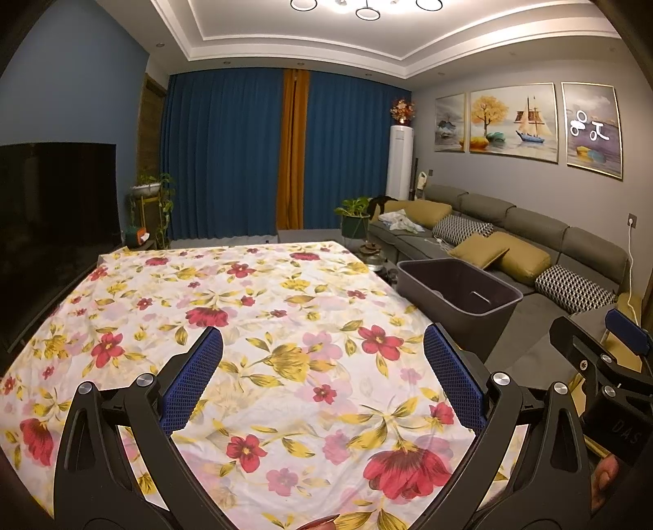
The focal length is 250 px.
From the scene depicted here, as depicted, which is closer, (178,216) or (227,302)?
(227,302)

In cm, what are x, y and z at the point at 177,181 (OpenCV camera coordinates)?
(-194.4, -104.6, 277.0)

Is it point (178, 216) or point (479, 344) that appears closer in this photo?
point (479, 344)

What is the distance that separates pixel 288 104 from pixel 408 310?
3.29 metres

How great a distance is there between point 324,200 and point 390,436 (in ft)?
11.02

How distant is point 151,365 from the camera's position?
252mm

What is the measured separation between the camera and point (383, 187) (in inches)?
139.03

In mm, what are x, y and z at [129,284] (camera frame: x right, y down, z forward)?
(-451, 57, 446)

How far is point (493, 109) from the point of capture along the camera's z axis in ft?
5.96

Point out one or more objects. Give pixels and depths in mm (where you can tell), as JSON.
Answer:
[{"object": "dark television", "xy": [57, 196]}, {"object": "dark plastic bin", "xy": [449, 322], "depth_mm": 353}, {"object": "flowered cloth", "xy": [245, 294], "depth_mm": 463}]

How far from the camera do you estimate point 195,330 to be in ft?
1.12

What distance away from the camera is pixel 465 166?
243.0 cm

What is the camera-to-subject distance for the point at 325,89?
2868 mm

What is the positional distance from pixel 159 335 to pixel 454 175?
3207 mm

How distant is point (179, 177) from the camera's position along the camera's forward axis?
2766 mm

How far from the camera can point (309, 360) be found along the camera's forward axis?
310 millimetres

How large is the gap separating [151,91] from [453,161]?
3.86 metres

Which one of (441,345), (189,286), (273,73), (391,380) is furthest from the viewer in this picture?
(273,73)
